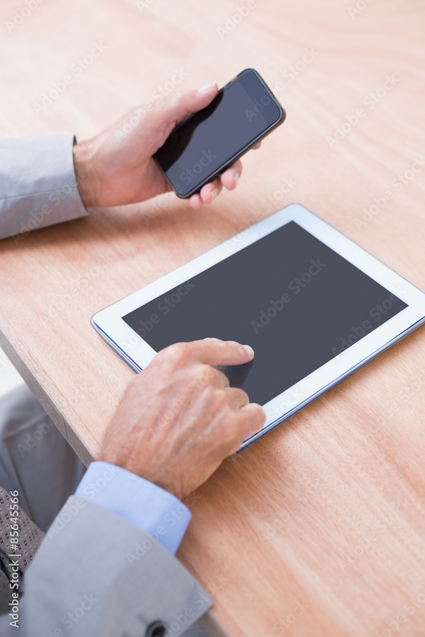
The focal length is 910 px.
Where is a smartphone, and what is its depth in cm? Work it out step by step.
Location: (218, 134)
Edges: (167, 181), (268, 88)
Size in the image = sqrt((268 - 167)**2 + (181 - 88)**2) = 137 px
Actual size ~ 11.7 cm
Distance = focal length * actual size / size in the image = 910 * 11.7 / 137 = 77.7 cm
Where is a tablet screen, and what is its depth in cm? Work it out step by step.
Location: (272, 309)
Edges: (127, 322), (400, 299)
Size in the image = sqrt((400 - 127)**2 + (322 - 299)**2) = 274 px
Actual size ~ 21.5 cm
Distance = focal length * actual size / size in the image = 910 * 21.5 / 274 = 71.4 cm
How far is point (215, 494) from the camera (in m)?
0.64
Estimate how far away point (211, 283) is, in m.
0.74
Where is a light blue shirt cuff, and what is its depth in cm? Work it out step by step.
Location: (136, 502)
Edges: (85, 473), (185, 530)
Size in the image = sqrt((185 - 85)**2 + (530 - 473)**2) = 115 px
Actual size ~ 7.9 cm
Distance = focal length * actual size / size in the image = 910 * 7.9 / 115 = 62.5 cm
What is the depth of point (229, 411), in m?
0.65
